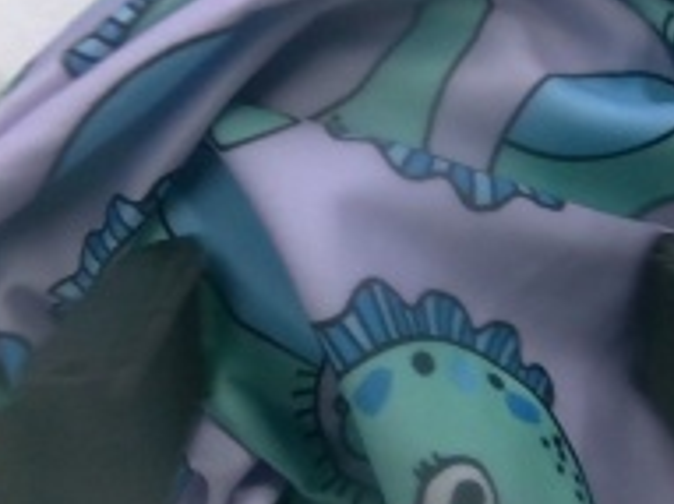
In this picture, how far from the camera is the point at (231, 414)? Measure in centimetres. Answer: 8.9 cm
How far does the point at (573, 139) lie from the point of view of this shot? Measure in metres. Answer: 0.090 m
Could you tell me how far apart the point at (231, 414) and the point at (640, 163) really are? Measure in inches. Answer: 2.2 in
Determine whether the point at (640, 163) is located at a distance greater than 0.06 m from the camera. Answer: Yes
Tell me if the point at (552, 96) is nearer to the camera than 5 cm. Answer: No
